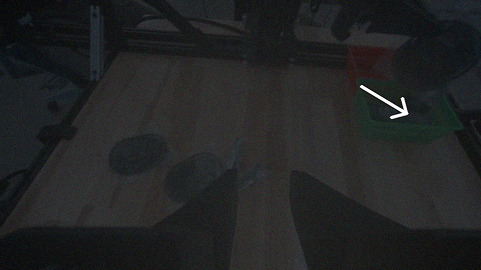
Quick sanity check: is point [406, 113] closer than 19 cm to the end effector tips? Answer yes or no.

No.

